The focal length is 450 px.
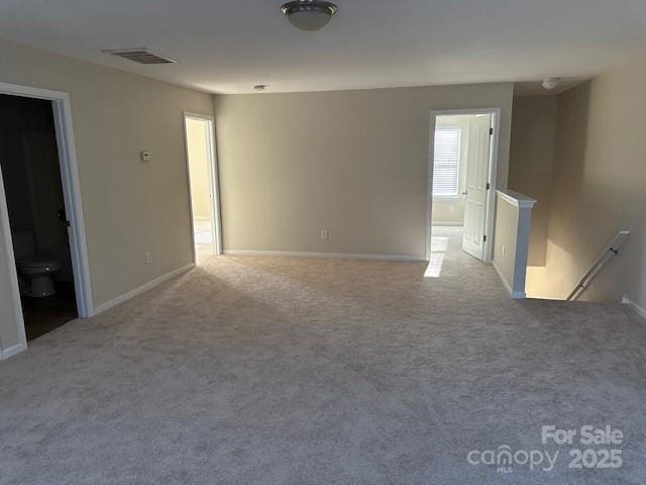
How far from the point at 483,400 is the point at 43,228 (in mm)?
4909

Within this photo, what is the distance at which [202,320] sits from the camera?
405 centimetres

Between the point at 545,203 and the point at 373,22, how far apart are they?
552cm

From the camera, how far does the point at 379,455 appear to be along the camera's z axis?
2205 mm

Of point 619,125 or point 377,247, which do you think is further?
point 377,247

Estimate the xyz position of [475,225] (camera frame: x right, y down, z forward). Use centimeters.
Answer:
(214, -23, 630)

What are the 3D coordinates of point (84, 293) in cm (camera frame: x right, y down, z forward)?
(-218, 47, 411)

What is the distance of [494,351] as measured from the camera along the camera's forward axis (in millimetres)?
3340

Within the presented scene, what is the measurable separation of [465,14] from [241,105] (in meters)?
4.22

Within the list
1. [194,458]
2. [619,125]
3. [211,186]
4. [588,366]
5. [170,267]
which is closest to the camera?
[194,458]

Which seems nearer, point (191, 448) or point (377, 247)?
point (191, 448)

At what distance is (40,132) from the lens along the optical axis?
4977 mm

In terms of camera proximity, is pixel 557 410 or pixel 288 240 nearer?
pixel 557 410

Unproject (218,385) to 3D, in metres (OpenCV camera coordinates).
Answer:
(-0.67, 0.92, 2.89)

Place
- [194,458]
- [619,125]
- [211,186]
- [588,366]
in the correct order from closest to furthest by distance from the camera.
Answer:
[194,458]
[588,366]
[619,125]
[211,186]

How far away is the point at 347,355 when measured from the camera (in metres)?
3.31

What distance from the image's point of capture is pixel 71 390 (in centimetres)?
285

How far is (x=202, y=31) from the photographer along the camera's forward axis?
302 cm

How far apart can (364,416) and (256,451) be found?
0.63 m

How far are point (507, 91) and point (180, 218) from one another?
4365 mm

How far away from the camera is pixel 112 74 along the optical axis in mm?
4312

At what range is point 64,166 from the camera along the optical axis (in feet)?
12.7

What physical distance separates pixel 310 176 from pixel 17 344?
4004mm
